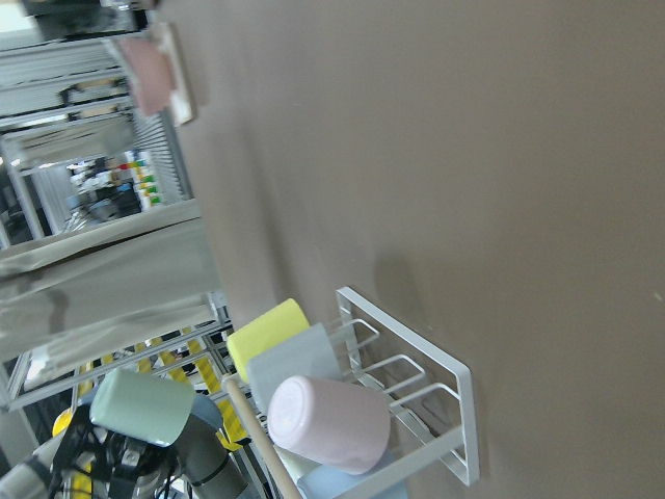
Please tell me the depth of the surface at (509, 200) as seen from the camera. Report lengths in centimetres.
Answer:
28 centimetres
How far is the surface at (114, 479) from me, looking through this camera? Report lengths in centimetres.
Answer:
55 centimetres
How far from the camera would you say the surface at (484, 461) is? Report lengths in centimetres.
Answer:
44 centimetres
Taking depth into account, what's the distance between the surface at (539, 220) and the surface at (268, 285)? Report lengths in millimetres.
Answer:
604 millimetres
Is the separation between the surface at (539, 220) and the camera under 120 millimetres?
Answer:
No
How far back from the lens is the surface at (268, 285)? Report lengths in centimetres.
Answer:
82 centimetres
